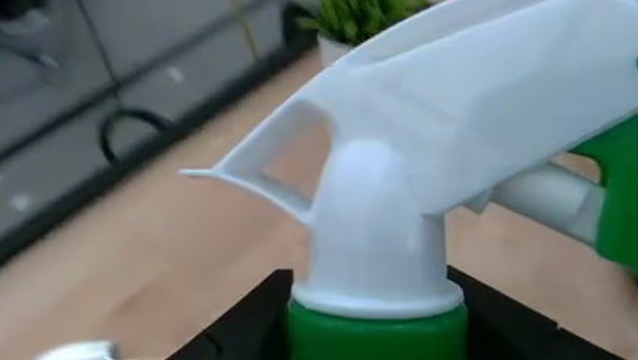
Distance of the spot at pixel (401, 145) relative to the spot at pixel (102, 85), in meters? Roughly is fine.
It comes to 2.0 metres.
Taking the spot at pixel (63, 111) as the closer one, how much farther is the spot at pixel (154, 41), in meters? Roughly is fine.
0.3 metres.
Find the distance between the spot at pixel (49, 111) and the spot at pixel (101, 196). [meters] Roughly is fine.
I'd say 1.5 metres.
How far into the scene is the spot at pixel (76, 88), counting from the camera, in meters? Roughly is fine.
Its depth is about 1.8 metres.
